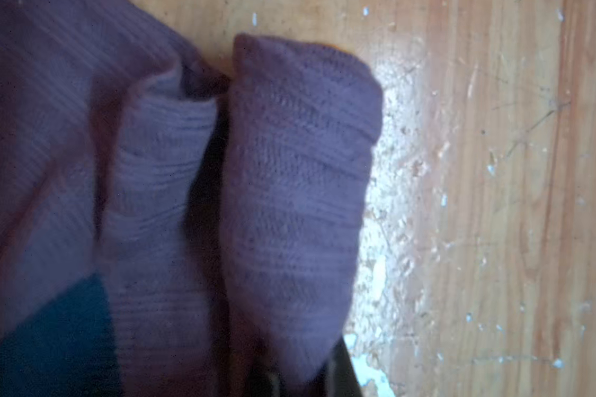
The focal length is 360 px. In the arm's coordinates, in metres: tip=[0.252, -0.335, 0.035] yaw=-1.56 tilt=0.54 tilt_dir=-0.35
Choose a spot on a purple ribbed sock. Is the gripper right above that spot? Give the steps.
Purple ribbed sock: pixel (290, 169)
Spot straight below the gripper: (292, 351)
Error right in the picture ≈ -0.004 m
Error up in the picture ≈ 0.046 m
Picture right, in the arm's axes = (cos(yaw), sin(yaw)) = (cos(-1.56), sin(-1.56)) = (0.011, -1.000)
Picture up, in the arm's axes = (-sin(yaw), cos(yaw)) = (1.000, 0.011)
Move = error right · picture right + error up · picture up = -0.004 · (0.011, -1.000) + 0.046 · (1.000, 0.011) = (0.046, 0.005) m
Target = tip + move = (0.252, -0.335) + (0.046, 0.005) = (0.298, -0.330) m
Length of the move = √(0.046² + 0.005²) = 0.046 m
Lined up (within 0.02 m)? 0.046 ≥ 0.02, so no
